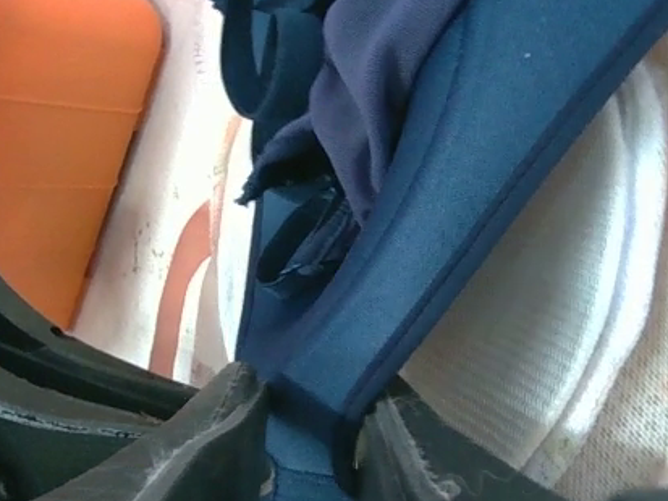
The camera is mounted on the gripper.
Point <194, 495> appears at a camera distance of 7.9 cm.
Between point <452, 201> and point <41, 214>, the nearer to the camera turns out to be point <452, 201>.
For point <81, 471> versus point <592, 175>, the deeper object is point <81, 471>.
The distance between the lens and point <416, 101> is 13.3 cm.
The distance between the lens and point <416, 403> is 11.6 cm.
